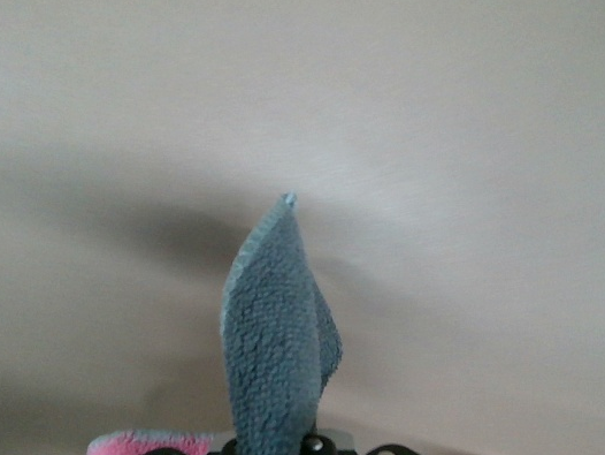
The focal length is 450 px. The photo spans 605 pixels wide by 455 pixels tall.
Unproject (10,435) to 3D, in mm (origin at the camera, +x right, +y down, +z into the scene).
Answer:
(-153, 109, 233)

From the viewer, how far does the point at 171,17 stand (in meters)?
0.23

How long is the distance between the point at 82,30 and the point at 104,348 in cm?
16.0

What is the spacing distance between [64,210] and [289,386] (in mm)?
174

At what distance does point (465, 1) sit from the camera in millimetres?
232

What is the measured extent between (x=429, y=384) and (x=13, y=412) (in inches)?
8.74

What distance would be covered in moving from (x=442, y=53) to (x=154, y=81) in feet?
0.49

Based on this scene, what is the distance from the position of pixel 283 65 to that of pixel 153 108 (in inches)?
2.73

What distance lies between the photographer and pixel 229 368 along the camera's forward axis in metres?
0.11

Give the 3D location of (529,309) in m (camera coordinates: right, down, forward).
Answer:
(0.127, 0.046, 0.240)

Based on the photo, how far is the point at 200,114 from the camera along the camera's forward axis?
0.755ft

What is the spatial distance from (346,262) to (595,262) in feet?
0.46

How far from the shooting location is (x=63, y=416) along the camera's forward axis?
0.766ft

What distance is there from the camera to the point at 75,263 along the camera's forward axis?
23.1 cm

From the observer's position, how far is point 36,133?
0.23 metres

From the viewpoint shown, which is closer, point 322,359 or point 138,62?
point 322,359

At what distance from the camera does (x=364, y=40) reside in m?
0.23

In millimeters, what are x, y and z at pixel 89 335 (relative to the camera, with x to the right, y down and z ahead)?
(-111, 56, 232)

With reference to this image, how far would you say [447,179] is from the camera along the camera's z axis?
236mm
